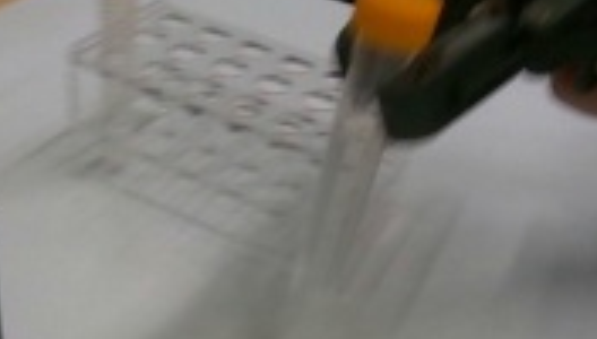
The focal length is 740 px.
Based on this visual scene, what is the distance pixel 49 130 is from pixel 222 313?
16.6 cm

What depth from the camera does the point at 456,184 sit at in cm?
42.9

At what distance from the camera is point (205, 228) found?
0.364 m

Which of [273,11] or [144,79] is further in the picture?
[273,11]

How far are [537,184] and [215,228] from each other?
0.656 feet

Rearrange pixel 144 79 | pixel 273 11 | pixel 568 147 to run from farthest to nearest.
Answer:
1. pixel 273 11
2. pixel 568 147
3. pixel 144 79

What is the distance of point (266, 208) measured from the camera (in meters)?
0.344

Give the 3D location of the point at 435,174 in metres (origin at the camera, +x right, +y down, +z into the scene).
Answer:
(0.079, 0.004, 0.435)

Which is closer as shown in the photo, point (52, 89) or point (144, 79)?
point (144, 79)

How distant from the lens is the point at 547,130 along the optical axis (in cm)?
49.7

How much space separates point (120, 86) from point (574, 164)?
0.286 meters

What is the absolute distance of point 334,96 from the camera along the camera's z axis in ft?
1.150

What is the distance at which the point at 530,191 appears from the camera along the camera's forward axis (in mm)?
435

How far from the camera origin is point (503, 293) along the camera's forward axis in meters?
0.359

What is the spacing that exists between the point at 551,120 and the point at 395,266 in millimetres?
207

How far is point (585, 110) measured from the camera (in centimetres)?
27.7

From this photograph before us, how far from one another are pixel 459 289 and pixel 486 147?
0.138 metres

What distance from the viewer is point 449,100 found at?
7.93 inches

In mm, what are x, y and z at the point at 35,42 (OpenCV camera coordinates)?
(-177, -85, 492)

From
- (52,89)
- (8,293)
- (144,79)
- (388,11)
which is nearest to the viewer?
(388,11)

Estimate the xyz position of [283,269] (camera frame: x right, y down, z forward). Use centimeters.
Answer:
(-0.8, 4.8, 34.8)

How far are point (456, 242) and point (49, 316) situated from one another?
20.7cm

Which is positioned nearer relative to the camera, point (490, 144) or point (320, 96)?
point (320, 96)
